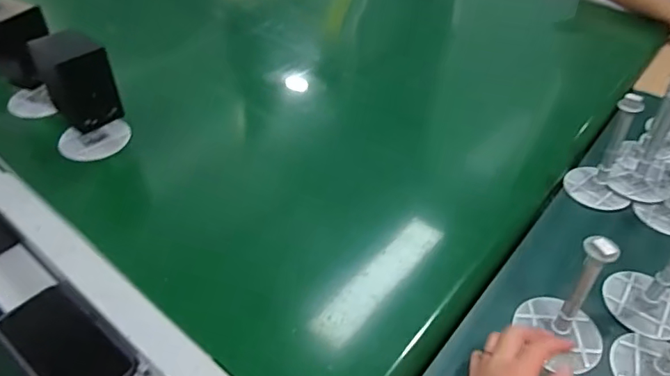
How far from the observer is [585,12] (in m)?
1.31

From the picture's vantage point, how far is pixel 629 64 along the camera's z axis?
1.22 meters

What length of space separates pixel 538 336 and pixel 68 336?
0.55 meters

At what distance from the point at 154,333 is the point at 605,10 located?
128.4 centimetres

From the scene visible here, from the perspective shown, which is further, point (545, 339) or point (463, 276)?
point (463, 276)

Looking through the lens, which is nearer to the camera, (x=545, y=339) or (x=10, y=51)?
(x=545, y=339)

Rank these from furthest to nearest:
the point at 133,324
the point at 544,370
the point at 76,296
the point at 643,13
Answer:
1. the point at 643,13
2. the point at 76,296
3. the point at 133,324
4. the point at 544,370

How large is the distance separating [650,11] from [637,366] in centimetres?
93.7

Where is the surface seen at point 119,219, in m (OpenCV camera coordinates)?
(-0.436, 0.063, 1.025)

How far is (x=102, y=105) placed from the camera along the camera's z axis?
2.223 feet

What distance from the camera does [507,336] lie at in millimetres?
479

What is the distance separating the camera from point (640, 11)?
1.14 metres

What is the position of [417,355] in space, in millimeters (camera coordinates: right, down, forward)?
(89, 179, 528)

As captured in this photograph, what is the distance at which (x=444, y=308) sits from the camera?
1.856 feet

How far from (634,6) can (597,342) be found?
0.95 meters

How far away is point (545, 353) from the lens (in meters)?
0.46

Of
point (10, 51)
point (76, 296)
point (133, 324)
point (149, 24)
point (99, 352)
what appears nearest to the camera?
point (133, 324)

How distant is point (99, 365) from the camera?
64.4 cm

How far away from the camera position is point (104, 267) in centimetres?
56.3

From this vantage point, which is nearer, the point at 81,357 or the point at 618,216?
the point at 81,357

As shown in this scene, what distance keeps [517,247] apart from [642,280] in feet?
0.50

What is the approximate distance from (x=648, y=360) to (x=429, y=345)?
23.3 centimetres

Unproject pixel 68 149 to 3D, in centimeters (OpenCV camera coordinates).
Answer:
(-37.7, -5.4, 71.9)
